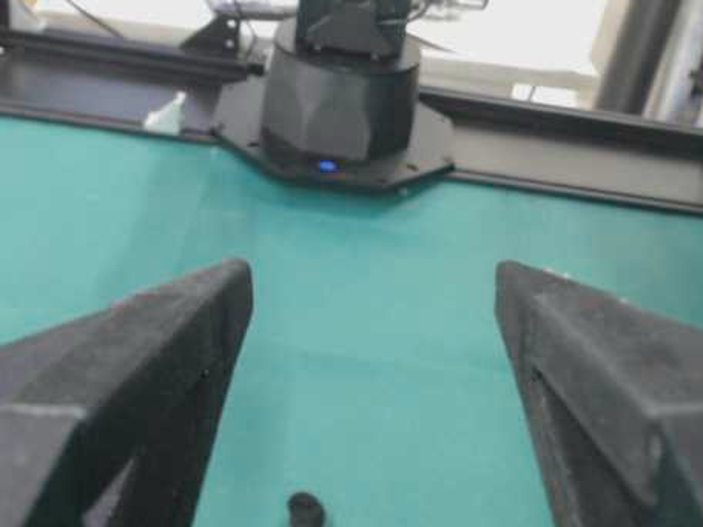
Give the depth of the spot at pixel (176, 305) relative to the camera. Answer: 123 mm.
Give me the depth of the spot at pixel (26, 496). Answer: 79 mm.
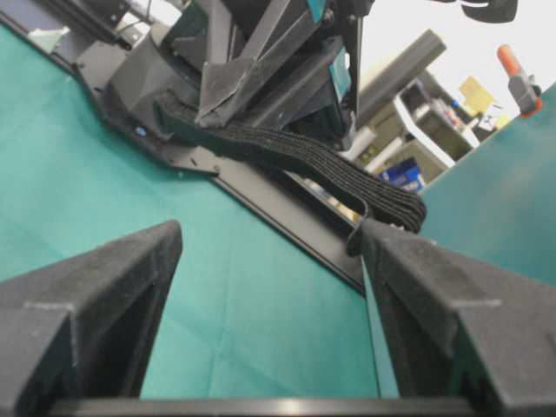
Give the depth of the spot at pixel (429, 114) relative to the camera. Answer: 2353 mm.
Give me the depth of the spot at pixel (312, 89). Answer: 227 mm.
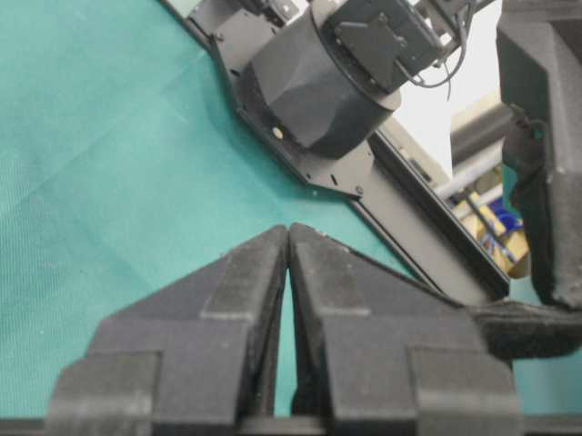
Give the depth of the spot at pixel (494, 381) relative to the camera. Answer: 77 mm.
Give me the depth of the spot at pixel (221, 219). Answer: 416 mm.
